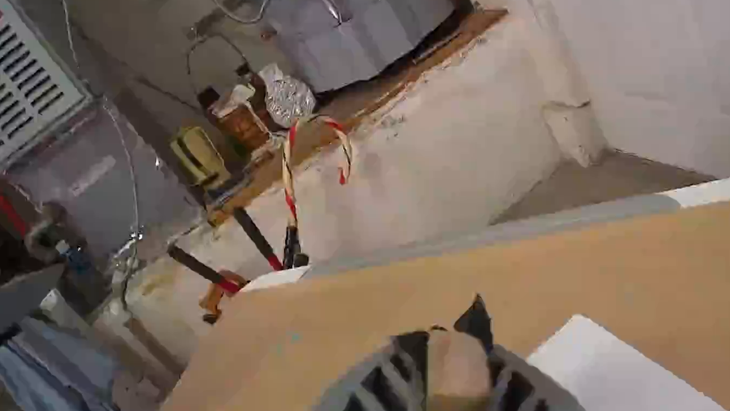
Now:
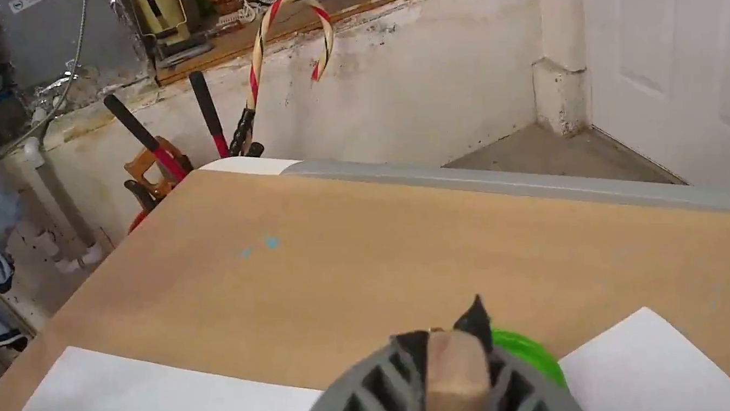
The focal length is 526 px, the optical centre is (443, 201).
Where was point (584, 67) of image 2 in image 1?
[588, 99]
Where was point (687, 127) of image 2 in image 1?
[696, 126]
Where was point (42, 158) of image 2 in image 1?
[127, 314]
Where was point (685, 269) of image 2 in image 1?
[609, 274]
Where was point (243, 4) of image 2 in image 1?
[269, 135]
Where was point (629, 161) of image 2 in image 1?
[657, 172]
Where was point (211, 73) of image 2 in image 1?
[253, 204]
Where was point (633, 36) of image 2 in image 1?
[619, 59]
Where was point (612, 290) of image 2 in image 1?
[550, 307]
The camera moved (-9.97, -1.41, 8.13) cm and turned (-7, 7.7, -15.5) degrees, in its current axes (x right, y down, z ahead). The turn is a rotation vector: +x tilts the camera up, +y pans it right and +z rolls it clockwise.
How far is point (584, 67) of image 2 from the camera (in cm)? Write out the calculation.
Same point in image 1: (588, 99)
Lens distortion: small
With the camera's turn undone = (588, 99) rotated by (7, -7.7, 15.5) degrees = (548, 69)
Disparity in x = 548 - 584 = -36 px
Pixels from centre = 548 - 443 = 105 px
Depth = (focal length * move right - pixels from centre * move ahead) / disparity = (526 * (-9.97) - 105 * 8.13) / (-36) = (-5244.22 - 853.65) / (-36) = -6097.87 / (-36) = 169.4 cm
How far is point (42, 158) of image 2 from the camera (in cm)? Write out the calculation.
Same point in image 1: (127, 314)
Lens distortion: too large to triangulate
Depth by eye ~ 117.0 cm
